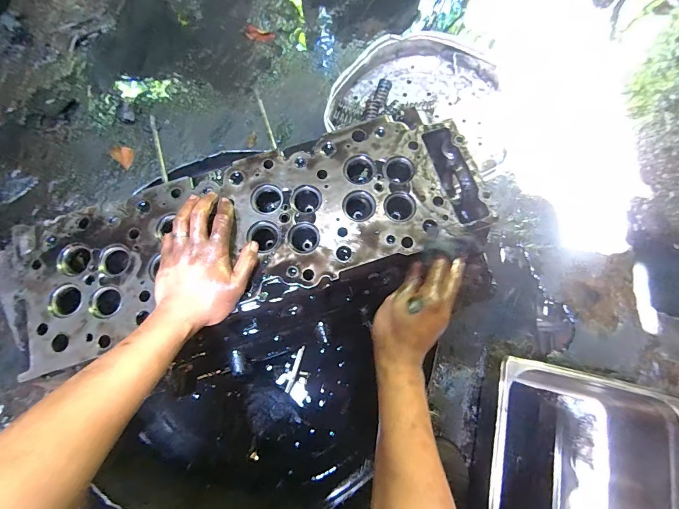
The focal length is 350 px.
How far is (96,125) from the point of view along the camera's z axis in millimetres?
808

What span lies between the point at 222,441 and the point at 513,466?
1.729 feet

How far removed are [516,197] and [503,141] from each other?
0.128m

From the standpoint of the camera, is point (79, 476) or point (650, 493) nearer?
point (79, 476)

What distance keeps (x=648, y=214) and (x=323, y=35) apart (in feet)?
2.836

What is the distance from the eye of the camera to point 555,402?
0.662 m

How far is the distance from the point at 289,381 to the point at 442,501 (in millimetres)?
381

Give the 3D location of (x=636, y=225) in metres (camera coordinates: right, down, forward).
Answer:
(0.637, -0.063, 0.762)

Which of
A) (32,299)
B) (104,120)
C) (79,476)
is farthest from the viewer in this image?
(104,120)

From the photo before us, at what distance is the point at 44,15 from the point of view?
88.0cm

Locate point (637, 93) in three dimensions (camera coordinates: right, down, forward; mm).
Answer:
(718, -389, 851)

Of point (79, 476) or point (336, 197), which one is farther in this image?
point (336, 197)

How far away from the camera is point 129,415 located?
0.973 ft

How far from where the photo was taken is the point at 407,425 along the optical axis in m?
0.341

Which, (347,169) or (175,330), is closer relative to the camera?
(175,330)

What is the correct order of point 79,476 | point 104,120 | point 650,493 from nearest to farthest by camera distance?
point 79,476 → point 650,493 → point 104,120

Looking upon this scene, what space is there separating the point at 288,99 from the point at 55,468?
0.806m

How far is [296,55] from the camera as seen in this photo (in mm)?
872

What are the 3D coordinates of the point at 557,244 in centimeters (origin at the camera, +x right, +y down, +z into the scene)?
(46.4, -2.3, 75.3)

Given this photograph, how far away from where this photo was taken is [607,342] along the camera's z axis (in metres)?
0.701

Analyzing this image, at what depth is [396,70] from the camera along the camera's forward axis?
83.7cm

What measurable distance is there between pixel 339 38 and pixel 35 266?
0.830 metres

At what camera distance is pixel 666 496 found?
515 mm
